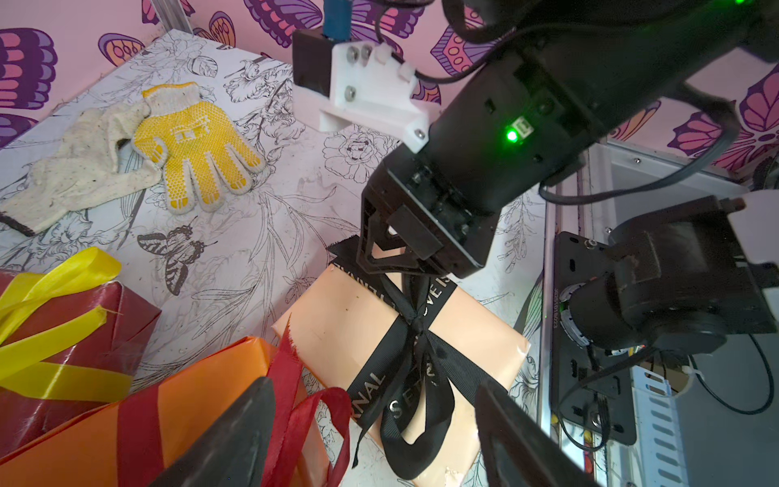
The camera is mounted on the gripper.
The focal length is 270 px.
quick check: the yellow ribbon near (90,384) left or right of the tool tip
left

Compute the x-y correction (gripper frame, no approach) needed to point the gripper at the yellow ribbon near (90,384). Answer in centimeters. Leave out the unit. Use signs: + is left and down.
20.4, 8.8

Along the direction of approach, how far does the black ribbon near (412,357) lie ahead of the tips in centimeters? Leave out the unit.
8.3

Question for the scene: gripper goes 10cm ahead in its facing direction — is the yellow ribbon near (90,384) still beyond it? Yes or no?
no

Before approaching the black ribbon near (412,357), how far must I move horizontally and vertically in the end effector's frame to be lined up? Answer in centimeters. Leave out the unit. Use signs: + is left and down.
-2.7, 8.0

